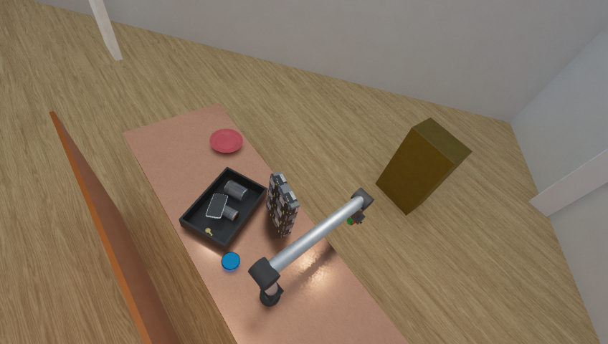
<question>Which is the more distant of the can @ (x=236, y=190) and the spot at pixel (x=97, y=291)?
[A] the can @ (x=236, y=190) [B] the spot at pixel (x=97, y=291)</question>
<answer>[B]</answer>
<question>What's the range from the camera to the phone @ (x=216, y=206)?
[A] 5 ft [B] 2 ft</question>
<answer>[A]</answer>
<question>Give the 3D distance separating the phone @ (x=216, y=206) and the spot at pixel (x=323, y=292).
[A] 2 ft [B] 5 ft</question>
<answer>[A]</answer>
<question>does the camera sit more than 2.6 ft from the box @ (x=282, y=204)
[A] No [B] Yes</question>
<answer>[B]</answer>
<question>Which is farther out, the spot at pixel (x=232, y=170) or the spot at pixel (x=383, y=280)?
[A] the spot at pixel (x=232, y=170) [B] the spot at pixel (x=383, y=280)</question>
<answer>[B]</answer>
